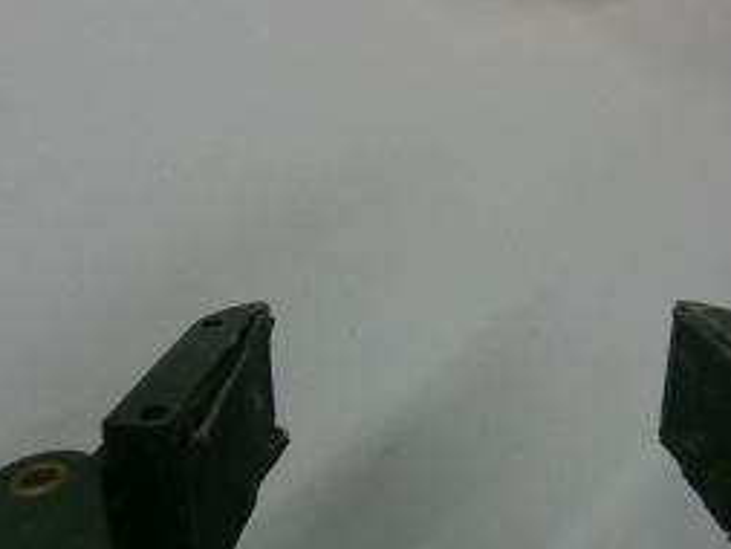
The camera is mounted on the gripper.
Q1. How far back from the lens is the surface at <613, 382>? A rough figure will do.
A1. 15 centimeters

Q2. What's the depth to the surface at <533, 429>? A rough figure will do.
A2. 14 centimeters

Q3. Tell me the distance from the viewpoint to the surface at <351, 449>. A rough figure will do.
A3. 14 centimeters

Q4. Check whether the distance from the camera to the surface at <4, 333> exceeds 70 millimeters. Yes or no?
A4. Yes

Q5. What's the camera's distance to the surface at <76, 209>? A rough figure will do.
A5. 17 centimeters

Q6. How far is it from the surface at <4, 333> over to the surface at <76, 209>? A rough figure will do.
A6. 4 centimeters

